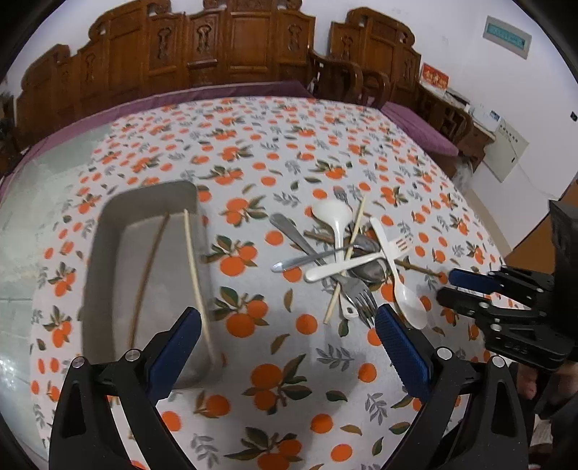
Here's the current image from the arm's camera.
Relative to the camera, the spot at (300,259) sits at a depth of 10 inches.
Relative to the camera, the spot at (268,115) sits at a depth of 18 inches.
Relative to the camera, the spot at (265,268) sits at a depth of 9 inches.
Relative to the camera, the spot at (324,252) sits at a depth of 10 inches.
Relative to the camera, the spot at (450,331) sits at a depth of 9 inches.
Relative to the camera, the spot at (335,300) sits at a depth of 9 inches.
